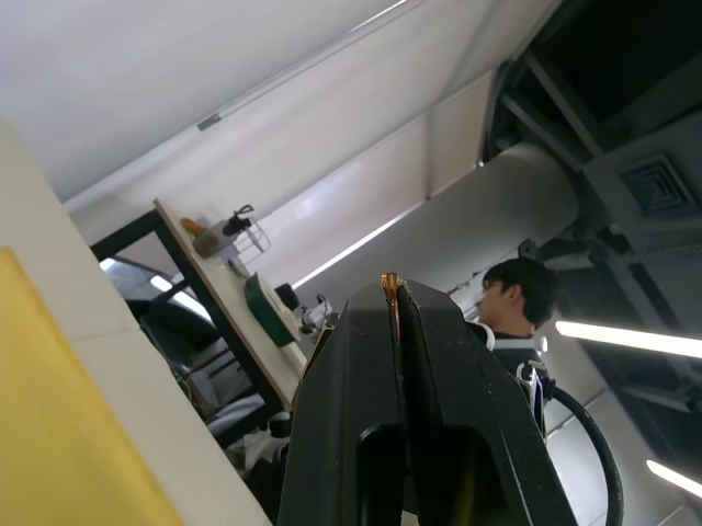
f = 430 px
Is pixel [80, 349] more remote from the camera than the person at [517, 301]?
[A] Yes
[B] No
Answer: B
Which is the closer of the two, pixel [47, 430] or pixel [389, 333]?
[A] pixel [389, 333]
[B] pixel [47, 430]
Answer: A
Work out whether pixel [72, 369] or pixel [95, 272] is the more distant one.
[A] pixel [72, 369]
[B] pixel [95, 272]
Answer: B
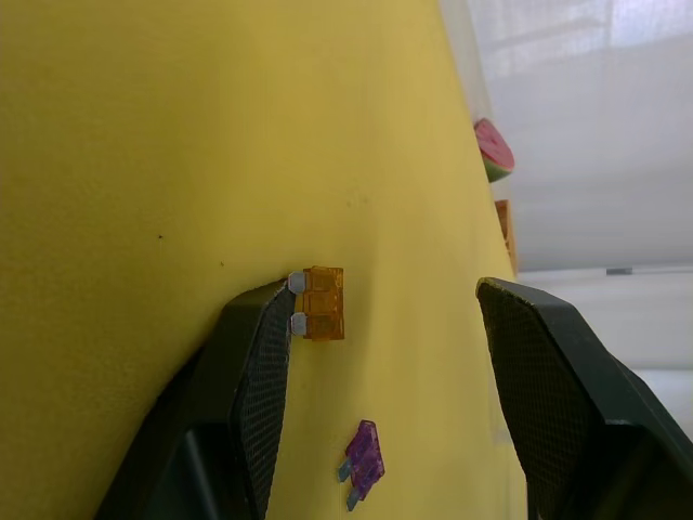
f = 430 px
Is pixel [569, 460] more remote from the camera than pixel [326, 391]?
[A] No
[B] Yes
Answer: A
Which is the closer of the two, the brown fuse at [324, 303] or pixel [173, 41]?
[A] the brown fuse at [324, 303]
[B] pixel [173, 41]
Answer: B
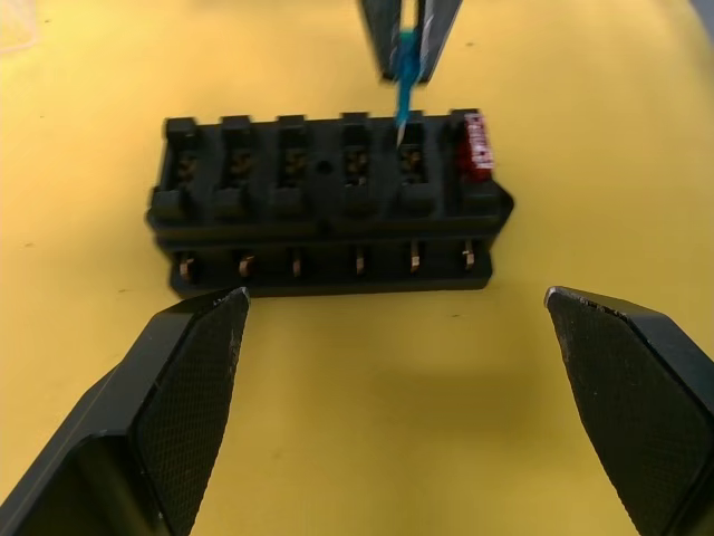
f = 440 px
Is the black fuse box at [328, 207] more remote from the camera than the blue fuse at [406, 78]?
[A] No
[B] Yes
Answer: B
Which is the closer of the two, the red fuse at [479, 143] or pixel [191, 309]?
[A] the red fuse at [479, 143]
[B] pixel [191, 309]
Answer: B
